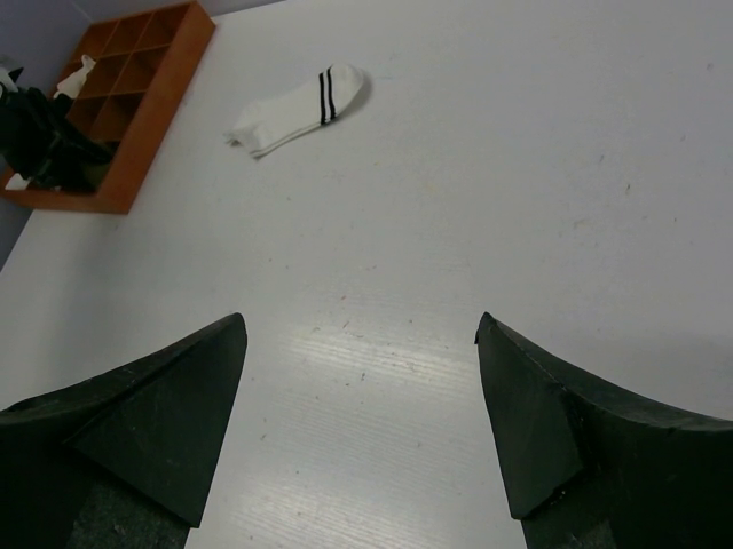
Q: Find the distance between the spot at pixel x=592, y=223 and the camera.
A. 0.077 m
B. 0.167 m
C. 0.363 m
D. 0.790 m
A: C
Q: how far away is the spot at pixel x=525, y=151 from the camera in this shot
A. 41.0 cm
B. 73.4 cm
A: A
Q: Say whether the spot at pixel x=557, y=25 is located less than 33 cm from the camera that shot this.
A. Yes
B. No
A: B
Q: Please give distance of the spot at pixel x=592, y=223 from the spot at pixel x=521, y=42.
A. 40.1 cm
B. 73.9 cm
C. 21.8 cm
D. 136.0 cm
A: C
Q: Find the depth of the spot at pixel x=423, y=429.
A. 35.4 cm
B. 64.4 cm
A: A
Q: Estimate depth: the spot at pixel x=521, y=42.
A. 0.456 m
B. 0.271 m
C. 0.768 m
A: A
